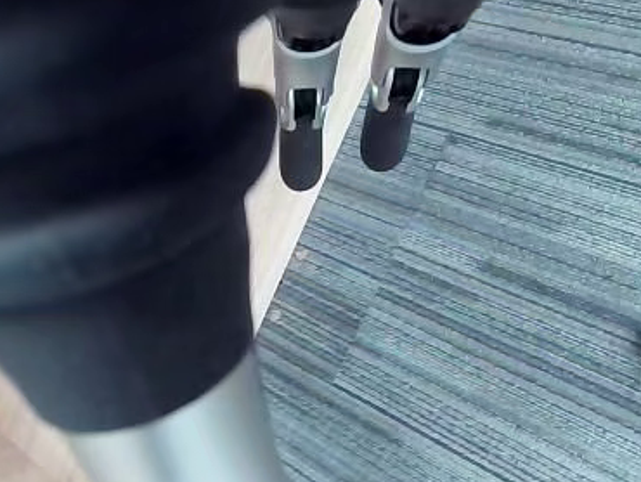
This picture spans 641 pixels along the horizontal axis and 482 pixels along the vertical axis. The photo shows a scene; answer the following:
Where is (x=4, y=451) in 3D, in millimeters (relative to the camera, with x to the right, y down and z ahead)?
(-432, 288, 638)

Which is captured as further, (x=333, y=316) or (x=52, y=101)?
(x=333, y=316)

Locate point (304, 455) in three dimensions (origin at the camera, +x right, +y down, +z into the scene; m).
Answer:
(-0.019, 0.260, 0.621)

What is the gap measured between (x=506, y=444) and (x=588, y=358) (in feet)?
0.38

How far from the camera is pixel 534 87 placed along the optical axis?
608 mm

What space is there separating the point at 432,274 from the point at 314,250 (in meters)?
0.14

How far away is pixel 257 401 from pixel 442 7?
0.10m

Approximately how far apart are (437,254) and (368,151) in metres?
0.42

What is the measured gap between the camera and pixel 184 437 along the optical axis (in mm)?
58

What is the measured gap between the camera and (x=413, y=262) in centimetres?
61.6

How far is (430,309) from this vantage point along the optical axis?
1.973 feet

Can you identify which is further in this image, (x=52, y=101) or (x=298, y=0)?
(x=298, y=0)

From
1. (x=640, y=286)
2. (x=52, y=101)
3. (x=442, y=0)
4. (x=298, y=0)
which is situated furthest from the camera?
(x=640, y=286)

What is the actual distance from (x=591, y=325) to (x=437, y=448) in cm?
19.6

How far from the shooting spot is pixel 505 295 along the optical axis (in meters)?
0.58

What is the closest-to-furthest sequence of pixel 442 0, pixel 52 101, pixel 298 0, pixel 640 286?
pixel 52 101 → pixel 298 0 → pixel 442 0 → pixel 640 286

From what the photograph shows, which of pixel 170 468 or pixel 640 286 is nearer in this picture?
pixel 170 468

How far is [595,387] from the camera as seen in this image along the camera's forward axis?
0.55m

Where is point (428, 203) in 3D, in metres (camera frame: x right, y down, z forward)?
(0.117, -0.040, 0.620)

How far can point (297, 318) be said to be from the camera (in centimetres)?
65.1

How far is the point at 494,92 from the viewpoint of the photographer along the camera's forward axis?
61.9cm

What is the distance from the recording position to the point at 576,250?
569mm

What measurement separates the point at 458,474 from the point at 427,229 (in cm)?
26.5
